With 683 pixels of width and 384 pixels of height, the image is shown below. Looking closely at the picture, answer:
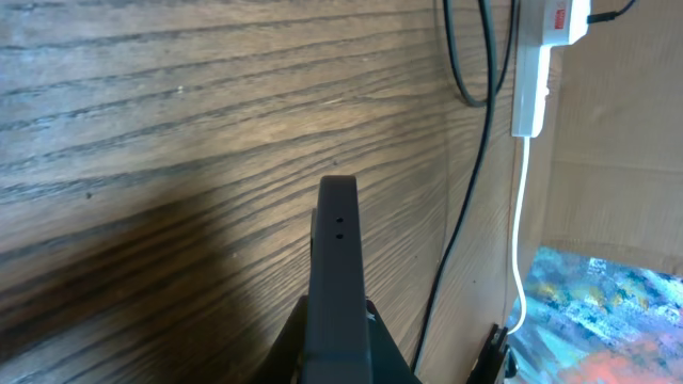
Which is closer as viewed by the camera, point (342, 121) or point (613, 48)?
point (342, 121)

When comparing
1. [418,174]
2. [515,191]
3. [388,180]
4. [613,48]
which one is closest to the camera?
[388,180]

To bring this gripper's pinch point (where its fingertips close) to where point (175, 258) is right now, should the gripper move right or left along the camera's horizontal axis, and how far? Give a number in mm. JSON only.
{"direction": "left", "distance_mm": 49}

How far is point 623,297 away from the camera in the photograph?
2.483 feet

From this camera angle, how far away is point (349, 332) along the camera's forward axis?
0.220 feet

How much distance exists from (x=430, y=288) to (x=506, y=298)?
0.356 meters

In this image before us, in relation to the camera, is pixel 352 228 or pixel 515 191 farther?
pixel 515 191

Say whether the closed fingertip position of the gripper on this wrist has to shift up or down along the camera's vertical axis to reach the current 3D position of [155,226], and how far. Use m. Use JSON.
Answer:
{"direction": "up", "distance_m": 0.024}

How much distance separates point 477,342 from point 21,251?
1.552 feet

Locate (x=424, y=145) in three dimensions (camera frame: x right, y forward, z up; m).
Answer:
(0.054, 0.228, 0.031)

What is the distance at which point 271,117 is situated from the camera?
0.405 feet

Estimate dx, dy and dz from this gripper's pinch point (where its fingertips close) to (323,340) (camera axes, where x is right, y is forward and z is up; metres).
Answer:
(-0.003, -0.030, 0.006)

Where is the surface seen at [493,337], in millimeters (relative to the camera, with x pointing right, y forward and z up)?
(213, 486, -205)

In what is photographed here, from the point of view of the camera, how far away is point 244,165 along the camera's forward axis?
4.64 inches

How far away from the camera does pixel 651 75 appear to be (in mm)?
612

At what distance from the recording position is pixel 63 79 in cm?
7.6

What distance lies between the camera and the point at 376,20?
165 mm

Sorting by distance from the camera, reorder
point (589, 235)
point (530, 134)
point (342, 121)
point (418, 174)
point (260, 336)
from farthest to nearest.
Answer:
1. point (589, 235)
2. point (530, 134)
3. point (418, 174)
4. point (342, 121)
5. point (260, 336)

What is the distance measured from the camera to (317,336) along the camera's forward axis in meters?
0.066

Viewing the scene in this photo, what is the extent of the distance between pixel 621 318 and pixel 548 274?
16.6 cm

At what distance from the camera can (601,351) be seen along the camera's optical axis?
821 millimetres

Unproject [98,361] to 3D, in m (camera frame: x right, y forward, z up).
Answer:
(-0.064, 0.090, -0.044)

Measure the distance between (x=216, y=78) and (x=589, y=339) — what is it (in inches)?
41.02

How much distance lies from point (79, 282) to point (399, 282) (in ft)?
0.596

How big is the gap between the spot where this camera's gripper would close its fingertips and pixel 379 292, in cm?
11.8

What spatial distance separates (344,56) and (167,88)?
81mm

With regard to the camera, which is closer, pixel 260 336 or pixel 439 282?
pixel 260 336
